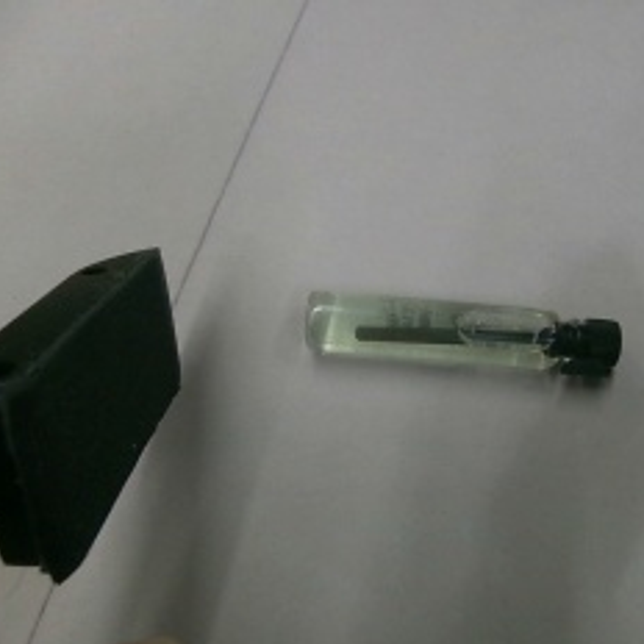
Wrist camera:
Question: Tell me the width of the black cap at (587, 340) in the real world. Answer in a sentence.
Answer: The real-world width of the black cap at (587, 340) is close to 1.2 centimeters.

Question: What's the z-distance of the black cap at (587, 340) from the camera? Answer in a sentence.
Answer: Seen from the camera, the black cap at (587, 340) lies at a depth of 10.3 centimeters.

